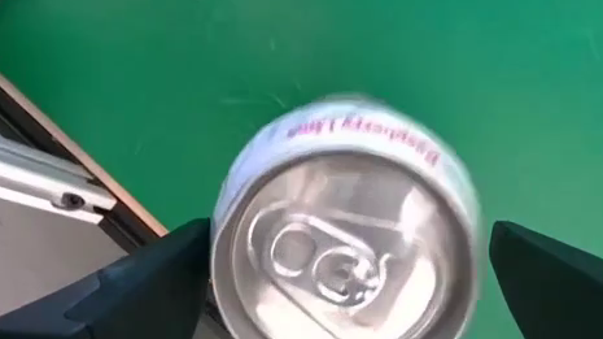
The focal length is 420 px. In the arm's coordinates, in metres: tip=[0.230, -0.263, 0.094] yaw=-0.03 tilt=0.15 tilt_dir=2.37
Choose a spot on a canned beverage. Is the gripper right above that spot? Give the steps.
Canned beverage: pixel (344, 259)
Where the gripper would land: (353, 237)
Offset right in the image ≈ -0.002 m
Offset up in the image ≈ 0.003 m
Image right, in the arm's axes = (cos(yaw), sin(yaw)) = (cos(-0.03), sin(-0.03)) = (1.000, -0.030)
Image up, in the arm's axes = (-sin(yaw), cos(yaw)) = (0.030, 1.000)
Move = offset right × image right + offset up × image up = -0.002 × (1.000, -0.030) + 0.003 × (0.030, 1.000) = (-0.002, 0.003) m
New position = tip + move = (0.230, -0.263) + (-0.002, 0.003) = (0.228, -0.260) m
Distance to move = √((-0.002)² + 0.003²) = 0.004 m
Lined up (within 0.02 m)? 0.004 < 0.02, so yes
